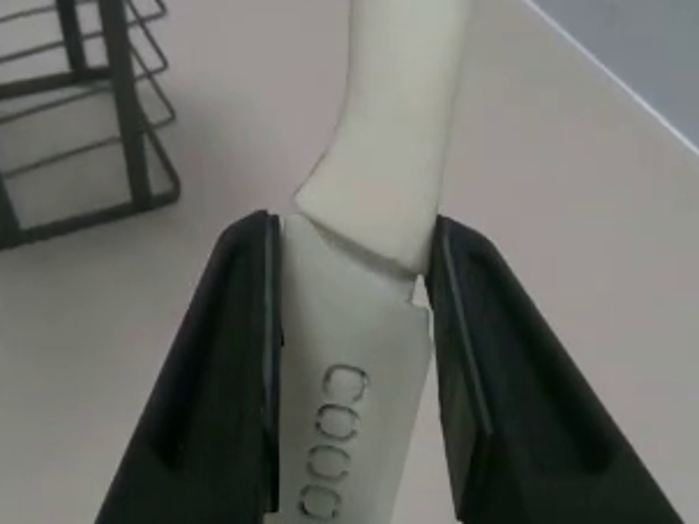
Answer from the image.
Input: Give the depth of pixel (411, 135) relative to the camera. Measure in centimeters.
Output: 11.3 cm
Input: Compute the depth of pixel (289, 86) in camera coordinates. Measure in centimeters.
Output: 56.6 cm
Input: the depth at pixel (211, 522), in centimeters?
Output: 7.3 cm
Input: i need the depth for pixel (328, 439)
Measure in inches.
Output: 4.8 in
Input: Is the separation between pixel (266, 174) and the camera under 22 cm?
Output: no
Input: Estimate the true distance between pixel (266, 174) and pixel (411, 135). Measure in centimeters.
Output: 40.5 cm
